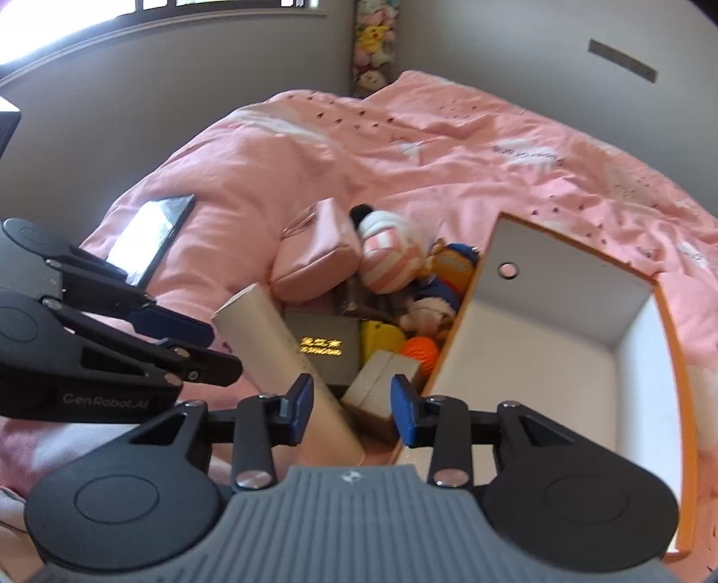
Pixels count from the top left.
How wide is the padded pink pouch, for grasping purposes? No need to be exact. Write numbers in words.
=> four inches
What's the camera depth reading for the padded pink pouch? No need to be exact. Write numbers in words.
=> eleven inches
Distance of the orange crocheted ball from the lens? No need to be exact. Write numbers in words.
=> eleven inches
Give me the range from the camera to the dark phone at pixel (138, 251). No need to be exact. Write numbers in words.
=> ten inches
